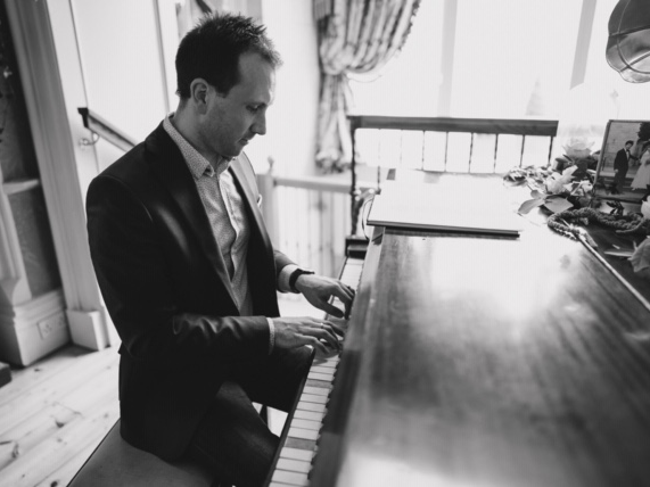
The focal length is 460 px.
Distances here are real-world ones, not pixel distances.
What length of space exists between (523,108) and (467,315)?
3.09 metres

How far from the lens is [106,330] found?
2.35m

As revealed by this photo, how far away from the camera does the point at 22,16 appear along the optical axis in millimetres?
1911

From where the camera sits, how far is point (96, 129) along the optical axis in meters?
2.05

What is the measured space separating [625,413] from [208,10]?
2810mm

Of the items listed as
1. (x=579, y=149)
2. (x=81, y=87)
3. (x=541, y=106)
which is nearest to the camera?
(x=579, y=149)

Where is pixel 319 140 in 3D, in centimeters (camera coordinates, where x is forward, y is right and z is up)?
(383, -5, 85)

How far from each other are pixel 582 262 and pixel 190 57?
93 centimetres

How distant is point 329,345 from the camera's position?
2.94 ft

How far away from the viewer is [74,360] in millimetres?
2283

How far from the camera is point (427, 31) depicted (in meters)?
3.46

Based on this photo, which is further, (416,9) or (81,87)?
(416,9)

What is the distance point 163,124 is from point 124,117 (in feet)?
4.43

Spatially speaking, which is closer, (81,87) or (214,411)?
(214,411)

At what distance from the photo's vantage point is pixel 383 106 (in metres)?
3.69

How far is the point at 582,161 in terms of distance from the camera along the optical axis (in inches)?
54.4

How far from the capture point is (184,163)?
1.07 m

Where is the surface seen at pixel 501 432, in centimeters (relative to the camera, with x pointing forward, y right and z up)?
(45, 17, -18)

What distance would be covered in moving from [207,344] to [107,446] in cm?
32

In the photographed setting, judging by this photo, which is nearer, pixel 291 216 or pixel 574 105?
pixel 574 105

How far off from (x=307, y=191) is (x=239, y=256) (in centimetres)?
210

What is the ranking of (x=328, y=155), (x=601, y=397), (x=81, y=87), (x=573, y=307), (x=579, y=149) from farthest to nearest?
(x=328, y=155) → (x=81, y=87) → (x=579, y=149) → (x=573, y=307) → (x=601, y=397)

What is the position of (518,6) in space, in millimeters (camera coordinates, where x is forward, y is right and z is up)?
(3169, 1317, 1616)
